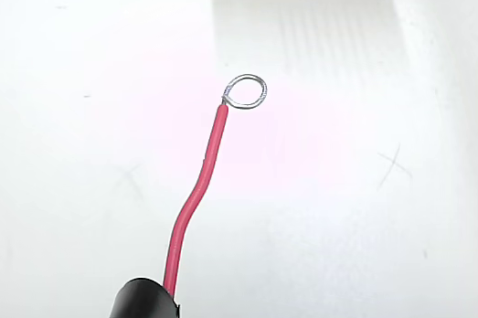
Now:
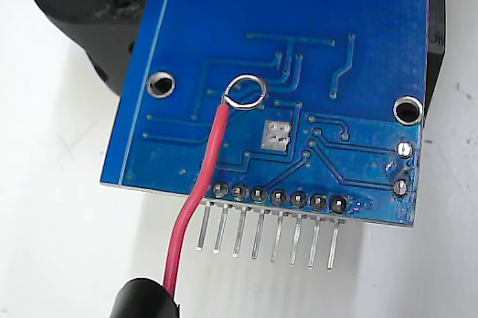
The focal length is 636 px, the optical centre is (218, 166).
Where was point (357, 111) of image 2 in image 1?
out of view
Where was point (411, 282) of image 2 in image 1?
[435, 20]
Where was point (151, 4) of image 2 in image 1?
out of view
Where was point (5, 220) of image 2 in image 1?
[75, 24]
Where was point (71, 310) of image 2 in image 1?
[160, 74]
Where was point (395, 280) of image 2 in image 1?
[424, 19]
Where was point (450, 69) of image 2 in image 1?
out of view
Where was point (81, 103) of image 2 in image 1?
out of view
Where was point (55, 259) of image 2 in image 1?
[134, 40]
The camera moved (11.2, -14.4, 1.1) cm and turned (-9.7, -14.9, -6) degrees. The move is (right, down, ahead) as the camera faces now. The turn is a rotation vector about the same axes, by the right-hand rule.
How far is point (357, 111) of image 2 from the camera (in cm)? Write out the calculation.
Same point in image 1: out of view, so can't triangulate
Depth by eye ≈ 16.6 cm
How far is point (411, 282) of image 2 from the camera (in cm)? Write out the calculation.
Same point in image 1: (435, 20)
Lens distortion: too large to triangulate
Depth by eye ≈ 22.2 cm
